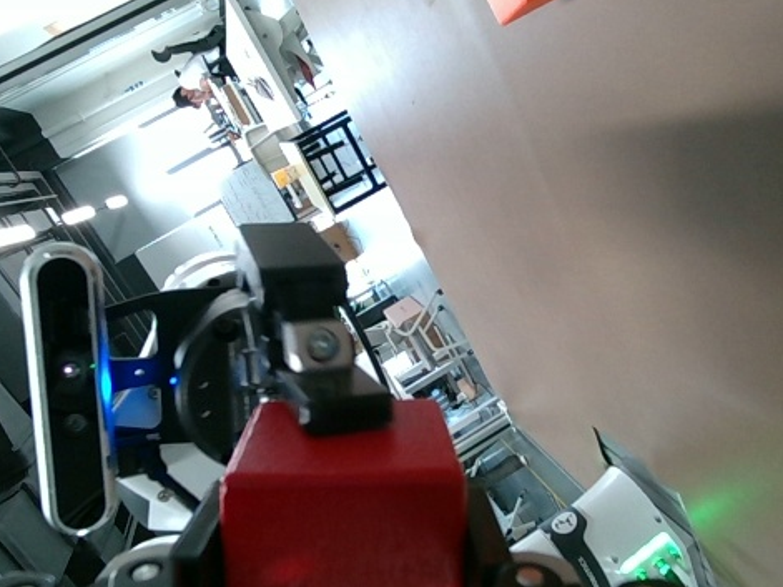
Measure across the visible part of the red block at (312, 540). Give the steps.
Real size ~ 4.9 cm
Edges: (223, 540), (464, 540)
Size in pixels = 464 - 223 = 241 px
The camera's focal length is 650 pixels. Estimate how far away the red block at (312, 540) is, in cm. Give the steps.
Depth = focal length * real size / size in pixels = 650 * 4.9 / 241 = 13.2 cm
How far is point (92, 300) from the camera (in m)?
0.233
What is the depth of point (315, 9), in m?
1.104
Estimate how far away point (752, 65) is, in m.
0.331
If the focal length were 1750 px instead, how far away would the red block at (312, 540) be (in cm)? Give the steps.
Depth = focal length * real size / size in pixels = 1750 * 4.9 / 241 = 35.6 cm
